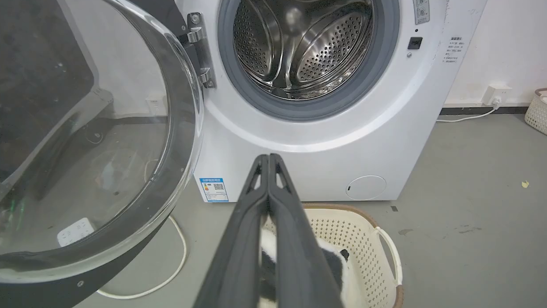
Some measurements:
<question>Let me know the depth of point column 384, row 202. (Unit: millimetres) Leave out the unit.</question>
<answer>693</answer>
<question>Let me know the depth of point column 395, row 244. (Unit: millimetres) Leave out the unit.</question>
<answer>586</answer>
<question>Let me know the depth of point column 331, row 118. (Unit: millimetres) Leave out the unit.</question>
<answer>498</answer>
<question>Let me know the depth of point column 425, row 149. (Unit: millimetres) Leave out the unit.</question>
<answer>870</answer>
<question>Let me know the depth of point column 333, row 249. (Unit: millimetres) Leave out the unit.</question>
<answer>458</answer>
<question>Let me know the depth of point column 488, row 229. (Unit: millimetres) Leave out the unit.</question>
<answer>595</answer>
